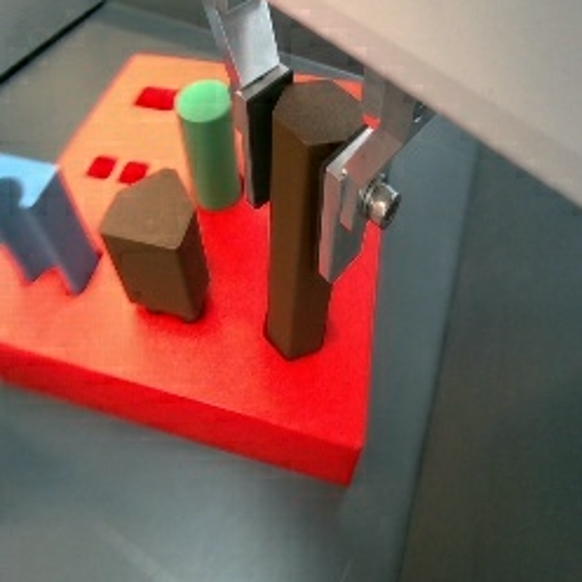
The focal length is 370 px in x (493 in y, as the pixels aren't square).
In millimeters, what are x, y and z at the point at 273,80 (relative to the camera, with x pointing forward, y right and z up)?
(135, -7, 58)

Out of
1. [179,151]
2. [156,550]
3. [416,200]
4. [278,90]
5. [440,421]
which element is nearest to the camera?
[278,90]

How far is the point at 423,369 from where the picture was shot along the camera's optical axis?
0.804 feet

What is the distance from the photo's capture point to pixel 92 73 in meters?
0.41

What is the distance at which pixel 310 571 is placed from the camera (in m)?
0.19

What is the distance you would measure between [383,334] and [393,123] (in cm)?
16.4

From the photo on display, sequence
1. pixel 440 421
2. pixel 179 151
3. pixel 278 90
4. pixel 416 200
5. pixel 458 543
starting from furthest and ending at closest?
pixel 416 200 > pixel 179 151 > pixel 440 421 > pixel 458 543 > pixel 278 90

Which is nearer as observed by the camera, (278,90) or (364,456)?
(278,90)

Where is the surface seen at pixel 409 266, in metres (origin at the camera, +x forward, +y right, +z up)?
(0.285, 0.092, 0.014)

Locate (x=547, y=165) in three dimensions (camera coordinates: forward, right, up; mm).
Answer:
(63, 44, 16)

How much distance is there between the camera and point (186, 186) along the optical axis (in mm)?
251

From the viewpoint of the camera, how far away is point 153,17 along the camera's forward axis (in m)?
0.47

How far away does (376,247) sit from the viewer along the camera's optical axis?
0.23 meters

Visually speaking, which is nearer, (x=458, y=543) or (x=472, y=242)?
(x=458, y=543)

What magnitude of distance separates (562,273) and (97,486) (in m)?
0.28

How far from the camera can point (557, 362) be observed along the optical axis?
0.18 metres

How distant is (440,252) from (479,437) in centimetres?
12.8

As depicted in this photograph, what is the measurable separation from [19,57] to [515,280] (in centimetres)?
52.3

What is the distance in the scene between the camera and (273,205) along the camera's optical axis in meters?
0.15

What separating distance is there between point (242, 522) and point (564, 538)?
14.7cm

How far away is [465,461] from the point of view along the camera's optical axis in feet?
0.63

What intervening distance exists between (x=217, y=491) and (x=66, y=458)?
3.66 inches
